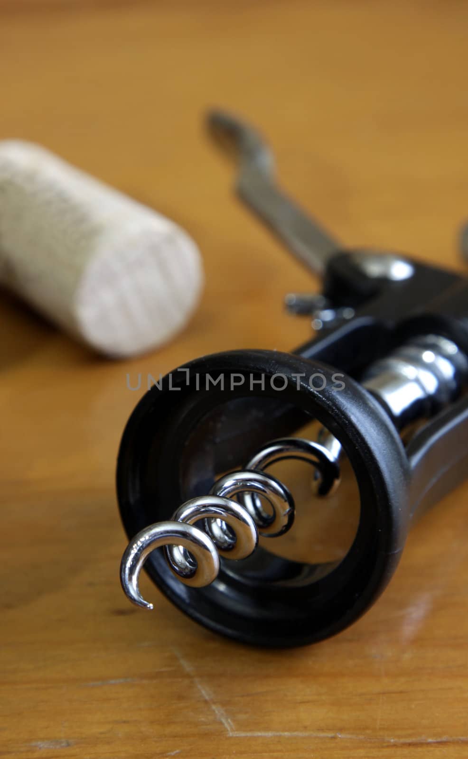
**Question:** camera to the point at (316, 372) distance pls
Measure in centimeters. Roughly is fine. Return JSON.
**Answer:** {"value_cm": 17}

**Question:** For this image, determine the depth of the metal lever @ (271, 195). Measure in centimeters. Roughly is fine. Return JSON.
**Answer:** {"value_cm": 30}

**Question:** What distance separates the corkscrew metal spiral @ (227, 517) from the camera in centimeters? Roughly is fine. Return JSON.
**Answer:** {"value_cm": 17}

**Question:** how far between the corkscrew metal spiral @ (227, 517) and the metal lever @ (271, 195)
Measure in centimeters. Roughly is fine. Return JSON.
**Answer:** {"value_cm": 14}

**Question:** Answer this for the image: the point at (242, 409) closer to the camera than the point at (444, 202)? Return JSON.
**Answer:** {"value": true}

